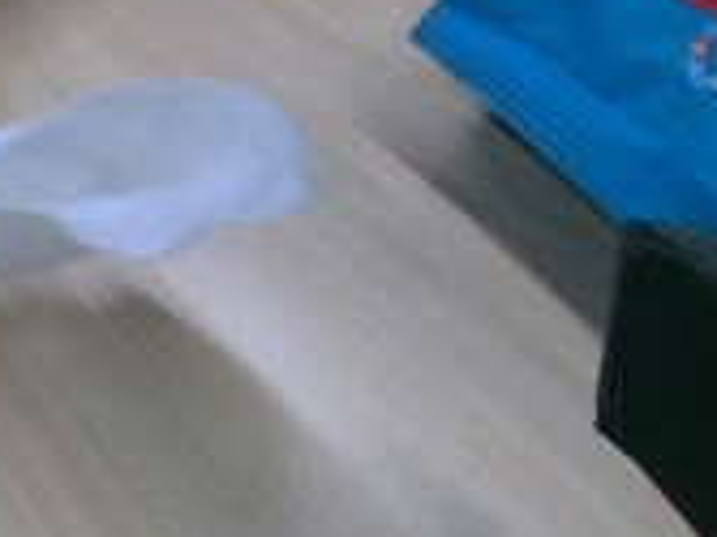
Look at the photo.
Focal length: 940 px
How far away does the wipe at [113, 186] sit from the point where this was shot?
12.6 centimetres
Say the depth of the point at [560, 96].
15.0 centimetres
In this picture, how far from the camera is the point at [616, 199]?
14.7 centimetres
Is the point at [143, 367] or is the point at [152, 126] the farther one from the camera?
the point at [143, 367]
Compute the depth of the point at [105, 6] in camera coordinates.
19.5 centimetres
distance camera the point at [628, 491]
14.6 centimetres
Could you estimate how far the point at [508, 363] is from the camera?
15.5 centimetres
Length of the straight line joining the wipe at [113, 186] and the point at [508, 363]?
6.8 centimetres
